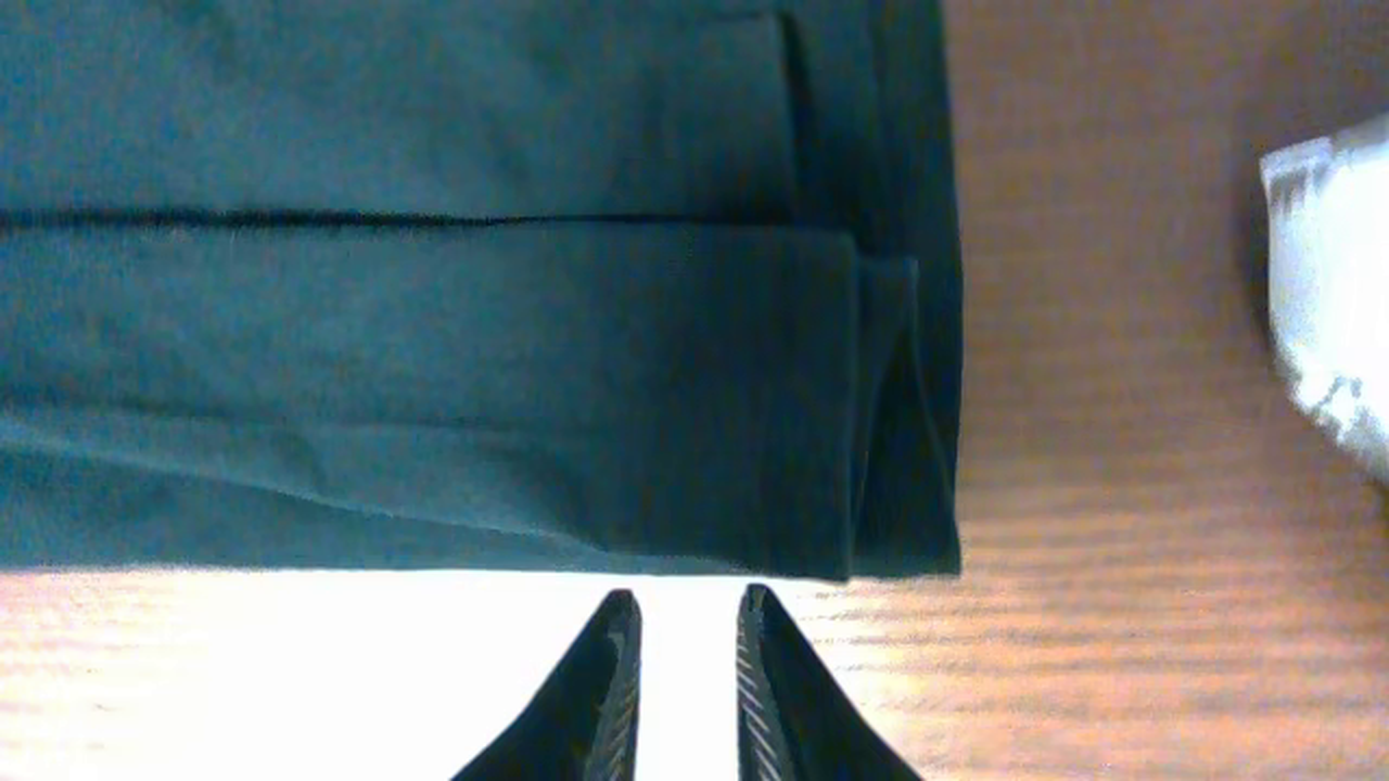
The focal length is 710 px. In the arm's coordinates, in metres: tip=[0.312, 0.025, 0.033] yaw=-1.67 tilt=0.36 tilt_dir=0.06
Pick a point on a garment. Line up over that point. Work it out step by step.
Garment: pixel (480, 278)
Going straight down, the gripper lands at: (697, 575)
Gap right in the picture: about -0.039 m
Gap up in the picture: about 0.051 m
Picture right, in the arm's axes = (cos(yaw), sin(yaw)) = (cos(-1.67), sin(-1.67)) = (-0.099, -0.995)
Picture up, in the arm's axes = (-sin(yaw), cos(yaw)) = (0.995, -0.099)
Move = gap right * picture right + gap up * picture up = -0.039 * (-0.099, -0.995) + 0.051 * (0.995, -0.099) = (0.055, 0.034) m
New position = tip + move = (0.312, 0.025) + (0.055, 0.034) = (0.367, 0.059) m
Distance to move = sqrt(0.055^2 + 0.034^2) = 0.065 m
Lined up before the move (within 0.02 m)? 0.065 >= 0.02, so no
